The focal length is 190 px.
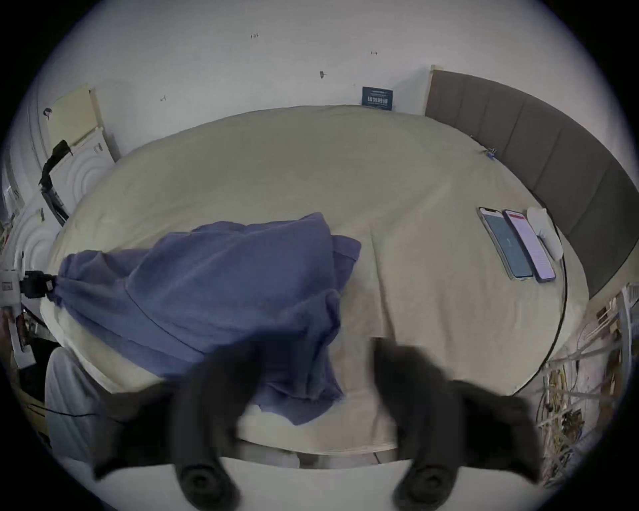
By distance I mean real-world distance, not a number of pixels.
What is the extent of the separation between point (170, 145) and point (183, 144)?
16.2cm

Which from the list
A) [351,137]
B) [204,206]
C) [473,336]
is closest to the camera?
[473,336]

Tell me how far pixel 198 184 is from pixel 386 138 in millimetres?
443

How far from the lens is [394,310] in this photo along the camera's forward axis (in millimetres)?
162

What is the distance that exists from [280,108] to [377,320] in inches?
40.70

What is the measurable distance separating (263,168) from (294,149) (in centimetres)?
9.2

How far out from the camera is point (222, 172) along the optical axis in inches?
12.38

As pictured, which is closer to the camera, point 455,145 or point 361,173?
point 361,173

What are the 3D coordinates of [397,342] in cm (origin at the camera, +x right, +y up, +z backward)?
(6.8, -7.5, -14.5)

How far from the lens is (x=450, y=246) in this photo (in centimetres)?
20.2

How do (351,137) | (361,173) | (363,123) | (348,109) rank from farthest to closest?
1. (348,109)
2. (363,123)
3. (351,137)
4. (361,173)

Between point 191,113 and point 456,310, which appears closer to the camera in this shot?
point 456,310

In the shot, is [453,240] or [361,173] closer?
[453,240]

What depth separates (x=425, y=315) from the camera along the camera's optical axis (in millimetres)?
157

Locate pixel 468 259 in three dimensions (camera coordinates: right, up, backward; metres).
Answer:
(0.187, -0.005, -0.190)

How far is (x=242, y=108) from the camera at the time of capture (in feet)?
2.600

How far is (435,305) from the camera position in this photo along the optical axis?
16.2cm

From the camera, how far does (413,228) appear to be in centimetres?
21.9

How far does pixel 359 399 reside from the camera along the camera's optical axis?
0.398 feet

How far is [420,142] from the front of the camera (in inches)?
15.61

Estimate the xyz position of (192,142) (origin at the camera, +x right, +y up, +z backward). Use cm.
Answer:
(-46.2, 41.2, -50.2)

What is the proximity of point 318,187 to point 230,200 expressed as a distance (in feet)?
0.440

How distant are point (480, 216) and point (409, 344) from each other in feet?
0.830
